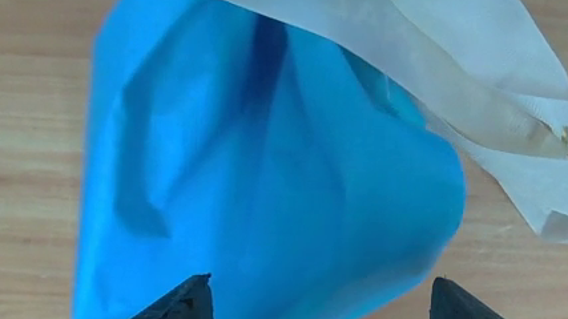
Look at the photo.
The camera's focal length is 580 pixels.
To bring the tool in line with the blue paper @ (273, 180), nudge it left.
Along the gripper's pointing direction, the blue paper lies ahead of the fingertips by 0.034 m.
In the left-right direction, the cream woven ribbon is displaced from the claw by 0.024 m right.
